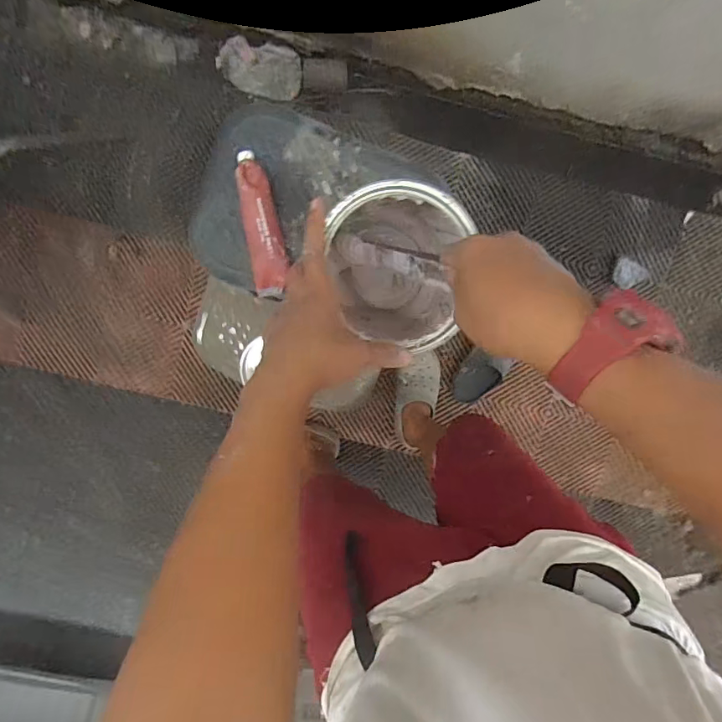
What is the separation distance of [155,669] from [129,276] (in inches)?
45.32

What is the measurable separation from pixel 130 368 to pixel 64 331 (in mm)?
180

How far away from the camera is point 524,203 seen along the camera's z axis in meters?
1.229

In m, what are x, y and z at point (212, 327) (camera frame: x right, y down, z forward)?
(-0.294, -0.065, 0.937)

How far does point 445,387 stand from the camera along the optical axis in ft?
4.197

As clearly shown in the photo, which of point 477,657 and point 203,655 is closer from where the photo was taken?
point 203,655

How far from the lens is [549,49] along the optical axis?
1119 mm

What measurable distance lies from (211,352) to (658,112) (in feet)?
4.110

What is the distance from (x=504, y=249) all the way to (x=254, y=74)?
1221mm

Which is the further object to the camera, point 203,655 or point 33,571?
point 33,571

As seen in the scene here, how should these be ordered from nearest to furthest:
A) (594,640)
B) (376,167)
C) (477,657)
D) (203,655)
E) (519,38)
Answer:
(203,655)
(477,657)
(594,640)
(376,167)
(519,38)

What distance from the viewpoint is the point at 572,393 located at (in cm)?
28.2

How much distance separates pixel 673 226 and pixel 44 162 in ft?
5.196

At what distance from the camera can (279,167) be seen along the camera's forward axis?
2.025 feet

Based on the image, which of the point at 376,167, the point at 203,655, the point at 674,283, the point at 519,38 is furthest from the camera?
the point at 674,283

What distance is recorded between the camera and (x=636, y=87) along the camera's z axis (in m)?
1.174

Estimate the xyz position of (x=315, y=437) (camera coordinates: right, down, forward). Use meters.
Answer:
(-0.121, 0.202, 1.253)

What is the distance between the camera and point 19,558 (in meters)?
1.306

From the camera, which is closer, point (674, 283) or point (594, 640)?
point (594, 640)

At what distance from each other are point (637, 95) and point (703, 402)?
128.4 cm

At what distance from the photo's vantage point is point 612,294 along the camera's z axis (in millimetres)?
287

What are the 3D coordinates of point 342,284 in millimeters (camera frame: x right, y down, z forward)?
(-24, -99, 610)

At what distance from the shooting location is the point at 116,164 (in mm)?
1165
